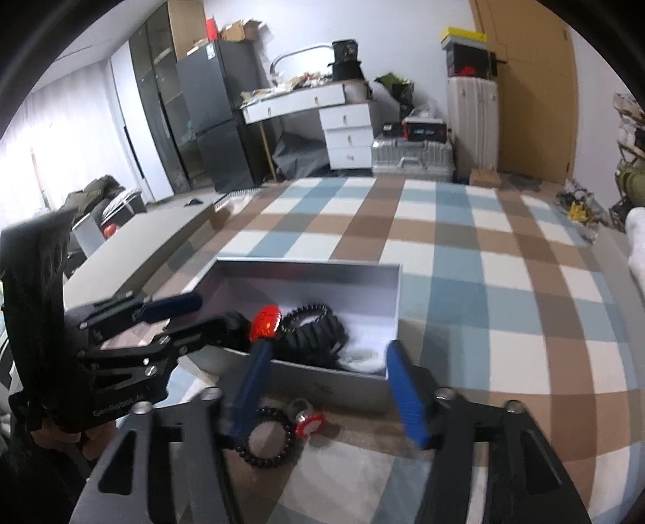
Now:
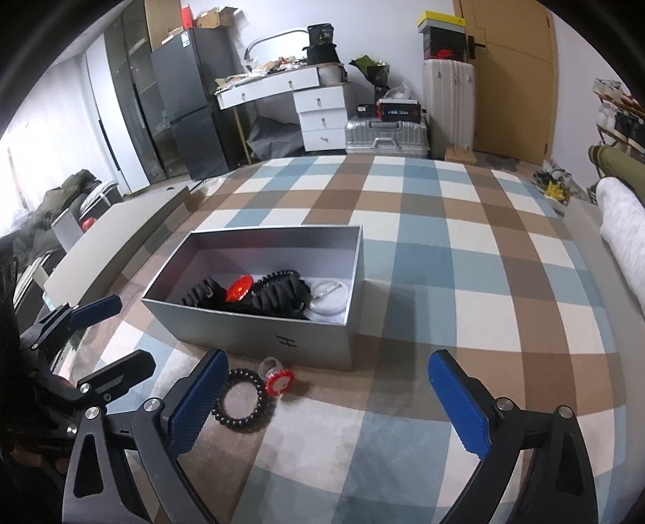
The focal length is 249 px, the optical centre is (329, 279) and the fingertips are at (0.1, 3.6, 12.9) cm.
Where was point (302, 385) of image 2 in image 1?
[332, 428]
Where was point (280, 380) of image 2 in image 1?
[311, 424]
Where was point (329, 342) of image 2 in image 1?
[367, 391]
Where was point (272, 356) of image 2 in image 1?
[303, 397]
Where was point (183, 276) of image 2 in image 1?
[207, 304]
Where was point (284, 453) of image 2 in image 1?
[310, 493]
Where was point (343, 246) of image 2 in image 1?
[382, 285]
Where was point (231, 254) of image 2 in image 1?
[260, 285]
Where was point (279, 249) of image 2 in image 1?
[311, 283]
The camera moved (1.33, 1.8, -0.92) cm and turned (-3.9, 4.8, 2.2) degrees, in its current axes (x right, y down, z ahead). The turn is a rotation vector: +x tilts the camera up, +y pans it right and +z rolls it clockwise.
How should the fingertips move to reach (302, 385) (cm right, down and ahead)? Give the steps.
Match in image 1: (332, 428)
Lens distortion: too large to triangulate
Depth ≈ 17.5 cm
Right of the camera ≈ -2.1 cm
Down from the camera ≈ 8.0 cm
From the fingertips = (right, down, depth) - fingertips = (-2.1, 8.0, 17.5) - (0.1, 3.6, 12.9) = (-2.2, 4.4, 4.6) cm
Is that point where the fingertips would close? no
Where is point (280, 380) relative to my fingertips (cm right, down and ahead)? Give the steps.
Match in image 1: (311, 424)
Lens distortion: too large to triangulate
Depth ≈ 16.6 cm
Right of the camera ≈ -3.5 cm
Down from the camera ≈ 7.2 cm
From the fingertips = (right, down, depth) - fingertips = (-3.5, 7.2, 16.6) - (0.1, 3.6, 12.9) = (-3.6, 3.6, 3.7) cm
Is that point where the fingertips would close? no
